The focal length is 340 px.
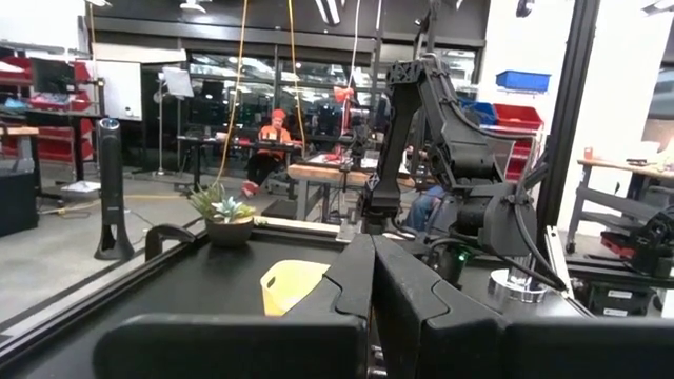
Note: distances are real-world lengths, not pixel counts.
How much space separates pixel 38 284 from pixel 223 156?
7.727ft

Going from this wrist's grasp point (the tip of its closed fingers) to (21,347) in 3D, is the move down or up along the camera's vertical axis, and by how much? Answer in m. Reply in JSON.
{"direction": "down", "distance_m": 0.160}

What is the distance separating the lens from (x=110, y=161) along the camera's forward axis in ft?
10.061

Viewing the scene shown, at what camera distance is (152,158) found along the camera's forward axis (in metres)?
4.759

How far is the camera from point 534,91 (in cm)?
376.9

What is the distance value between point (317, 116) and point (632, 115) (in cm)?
353.7

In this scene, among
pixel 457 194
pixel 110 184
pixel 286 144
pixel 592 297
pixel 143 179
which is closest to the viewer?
pixel 457 194

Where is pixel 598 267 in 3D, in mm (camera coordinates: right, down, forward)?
(612, 174, 799)

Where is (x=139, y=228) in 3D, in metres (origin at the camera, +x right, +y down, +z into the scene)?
(-1.991, 0.344, 3.364)

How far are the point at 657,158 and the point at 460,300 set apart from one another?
4.569m

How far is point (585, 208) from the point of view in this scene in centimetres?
343.2

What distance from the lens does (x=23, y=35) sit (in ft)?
12.754

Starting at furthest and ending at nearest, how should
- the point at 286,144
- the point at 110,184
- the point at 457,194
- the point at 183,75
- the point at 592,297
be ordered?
the point at 183,75 → the point at 286,144 → the point at 110,184 → the point at 592,297 → the point at 457,194

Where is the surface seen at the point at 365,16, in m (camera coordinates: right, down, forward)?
(0.329, -2.263, 4.313)

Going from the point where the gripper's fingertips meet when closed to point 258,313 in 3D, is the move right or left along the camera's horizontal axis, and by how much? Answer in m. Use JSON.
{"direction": "left", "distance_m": 0.138}

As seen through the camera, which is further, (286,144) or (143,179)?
(143,179)

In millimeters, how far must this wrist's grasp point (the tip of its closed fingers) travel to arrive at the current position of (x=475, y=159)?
387

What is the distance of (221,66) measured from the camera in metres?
4.646

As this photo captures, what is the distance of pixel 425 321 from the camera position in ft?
0.189

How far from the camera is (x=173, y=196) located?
4.469m

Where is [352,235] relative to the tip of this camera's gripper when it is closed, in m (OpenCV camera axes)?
(0.023, 0.091, 0.812)

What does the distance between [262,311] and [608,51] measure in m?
4.549

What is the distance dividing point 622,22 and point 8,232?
6.649m

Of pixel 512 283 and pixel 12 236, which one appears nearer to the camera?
pixel 512 283

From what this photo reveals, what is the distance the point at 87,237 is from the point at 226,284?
12.447 ft

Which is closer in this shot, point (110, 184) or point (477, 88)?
point (110, 184)

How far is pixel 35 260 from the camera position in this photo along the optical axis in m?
2.904
